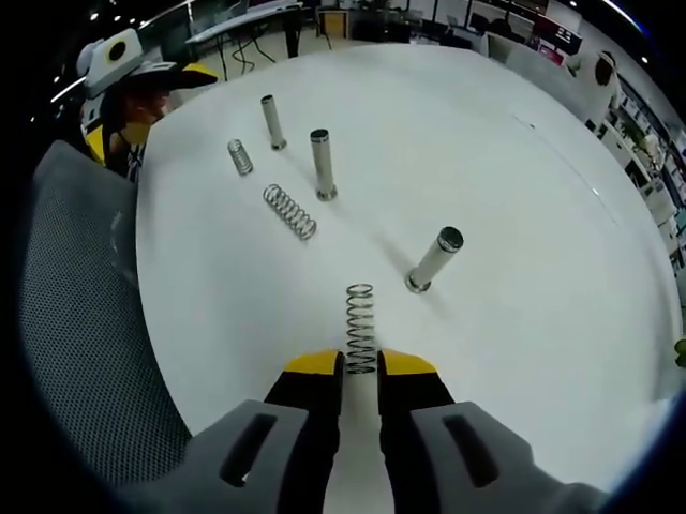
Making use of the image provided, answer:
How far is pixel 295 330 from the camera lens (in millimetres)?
127

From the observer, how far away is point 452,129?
0.225 metres

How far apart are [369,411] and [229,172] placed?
229mm

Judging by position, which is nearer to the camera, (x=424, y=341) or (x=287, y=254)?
(x=424, y=341)

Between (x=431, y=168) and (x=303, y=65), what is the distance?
15.45 inches

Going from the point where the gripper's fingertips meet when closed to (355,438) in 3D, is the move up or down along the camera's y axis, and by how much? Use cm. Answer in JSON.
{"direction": "down", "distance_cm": 4.3}

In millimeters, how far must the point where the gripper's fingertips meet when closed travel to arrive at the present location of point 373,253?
67

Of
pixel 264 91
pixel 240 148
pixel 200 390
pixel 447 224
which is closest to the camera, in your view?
pixel 200 390

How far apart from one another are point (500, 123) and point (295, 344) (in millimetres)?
385

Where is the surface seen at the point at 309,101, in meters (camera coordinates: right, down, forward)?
(-0.057, -0.207, 0.254)

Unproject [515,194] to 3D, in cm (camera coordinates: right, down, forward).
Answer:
(16.4, -6.0, 17.9)

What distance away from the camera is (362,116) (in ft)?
0.755

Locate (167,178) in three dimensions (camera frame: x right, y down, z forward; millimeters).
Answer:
(-224, -92, 197)

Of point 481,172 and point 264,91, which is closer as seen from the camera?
point 481,172

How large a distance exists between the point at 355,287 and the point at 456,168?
0.150 m

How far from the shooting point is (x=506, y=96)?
1.080 feet

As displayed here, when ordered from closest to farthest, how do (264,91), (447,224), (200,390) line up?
(200,390), (447,224), (264,91)

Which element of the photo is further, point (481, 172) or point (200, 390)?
point (481, 172)

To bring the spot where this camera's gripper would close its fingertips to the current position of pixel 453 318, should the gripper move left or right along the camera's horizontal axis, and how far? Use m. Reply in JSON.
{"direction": "right", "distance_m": 0.060}

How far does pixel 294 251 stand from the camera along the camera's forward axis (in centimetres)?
15.1

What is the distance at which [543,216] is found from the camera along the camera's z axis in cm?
16.8

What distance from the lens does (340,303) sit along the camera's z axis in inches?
5.29

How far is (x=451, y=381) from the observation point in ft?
0.363

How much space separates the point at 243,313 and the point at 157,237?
5.27 inches

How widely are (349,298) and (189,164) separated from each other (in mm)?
244

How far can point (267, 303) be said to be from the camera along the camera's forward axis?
0.440ft

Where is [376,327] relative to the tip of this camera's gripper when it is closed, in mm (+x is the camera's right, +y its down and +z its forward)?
(11, -19, 2)
